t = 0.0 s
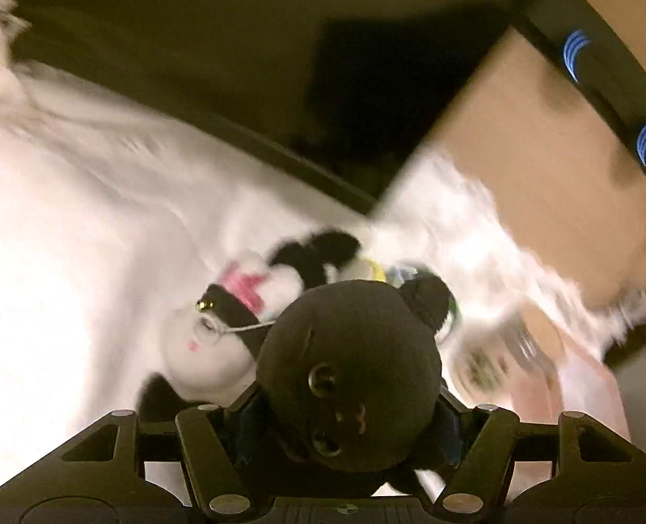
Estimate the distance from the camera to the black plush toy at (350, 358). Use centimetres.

10.5cm

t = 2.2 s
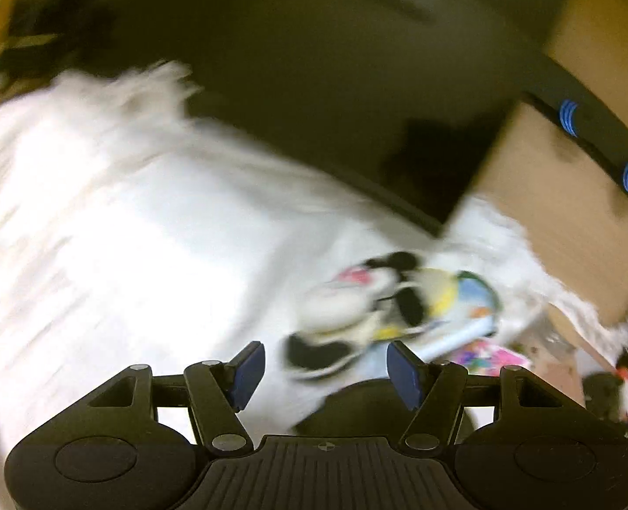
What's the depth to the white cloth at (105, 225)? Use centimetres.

25.8cm

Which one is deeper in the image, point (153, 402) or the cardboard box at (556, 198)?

the cardboard box at (556, 198)

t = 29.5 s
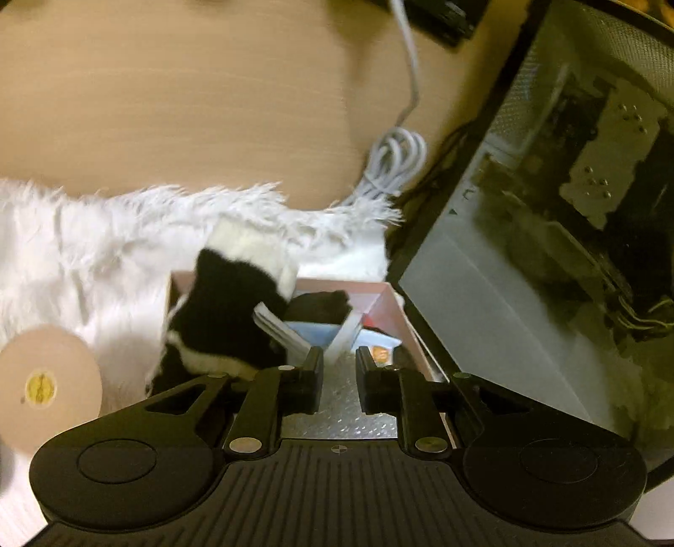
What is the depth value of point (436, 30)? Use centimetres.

22.2cm

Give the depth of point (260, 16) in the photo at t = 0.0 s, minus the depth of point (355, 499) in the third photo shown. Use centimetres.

17.1cm

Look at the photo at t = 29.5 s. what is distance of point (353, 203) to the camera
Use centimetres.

32.3cm

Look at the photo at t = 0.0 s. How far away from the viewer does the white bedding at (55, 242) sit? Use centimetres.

18.1cm

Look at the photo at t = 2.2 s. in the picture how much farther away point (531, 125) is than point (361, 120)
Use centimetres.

6.3cm

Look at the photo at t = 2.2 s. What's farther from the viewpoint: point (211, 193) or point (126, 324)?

point (211, 193)

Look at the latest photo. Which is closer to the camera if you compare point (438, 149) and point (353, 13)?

point (353, 13)

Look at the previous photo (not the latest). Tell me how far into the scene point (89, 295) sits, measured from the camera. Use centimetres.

21.8cm

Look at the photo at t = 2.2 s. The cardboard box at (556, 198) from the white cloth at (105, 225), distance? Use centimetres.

61.2cm

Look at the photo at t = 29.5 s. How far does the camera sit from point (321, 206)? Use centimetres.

34.9cm

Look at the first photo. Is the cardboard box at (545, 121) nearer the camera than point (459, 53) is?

no

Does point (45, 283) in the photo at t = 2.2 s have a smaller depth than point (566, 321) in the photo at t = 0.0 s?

yes

